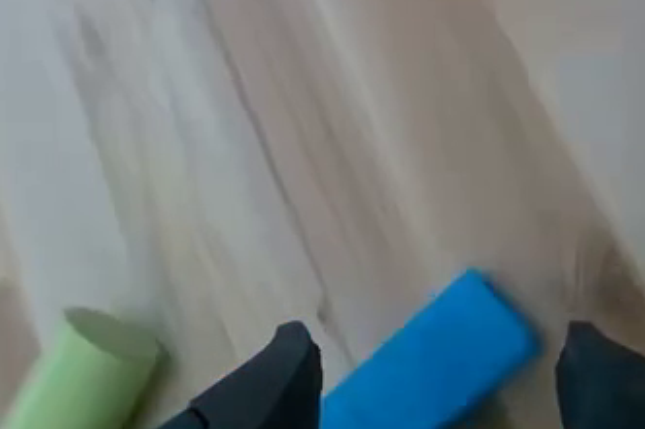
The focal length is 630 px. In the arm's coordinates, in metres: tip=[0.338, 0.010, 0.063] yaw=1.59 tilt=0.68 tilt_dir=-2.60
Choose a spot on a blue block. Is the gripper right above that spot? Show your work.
Blue block: pixel (416, 391)
Spot straight below the gripper: (489, 366)
Gap right in the picture ≈ -0.018 m
Gap up in the picture ≈ -0.006 m
Picture right, in the arm's axes = (cos(yaw), sin(yaw)) = (cos(1.59), sin(1.59)) = (-0.019, 1.000)
Picture up, in the arm's axes = (-sin(yaw), cos(yaw)) = (-1.000, -0.019)
Move = gap right · picture right + gap up · picture up = -0.018 · (-0.019, 1.000) + (-0.006) · (-1.000, -0.019) = (0.006, -0.018) m
Goal = tip + move = (0.338, 0.010) + (0.006, -0.018) = (0.344, -0.008) m
Distance to move = √(0.006² + (-0.018)²) = 0.019 m
Lined up (within 0.02 m)? 0.019 < 0.02, so yes
